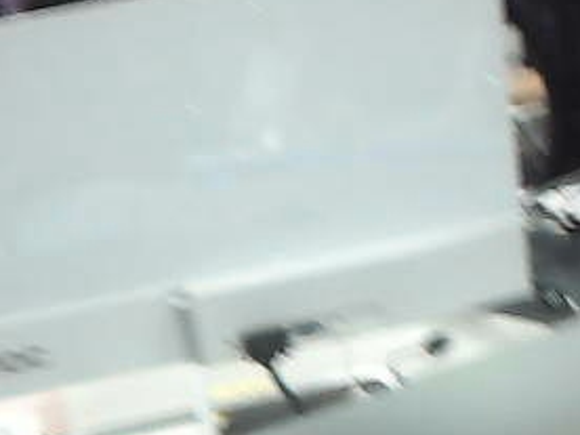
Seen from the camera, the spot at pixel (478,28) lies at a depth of 788 mm.
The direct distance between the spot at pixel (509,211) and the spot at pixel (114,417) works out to 427 mm.
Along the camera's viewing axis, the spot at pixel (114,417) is 929 mm out.
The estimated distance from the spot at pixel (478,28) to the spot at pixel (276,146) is 190 mm.
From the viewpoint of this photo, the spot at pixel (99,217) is 798 mm away.
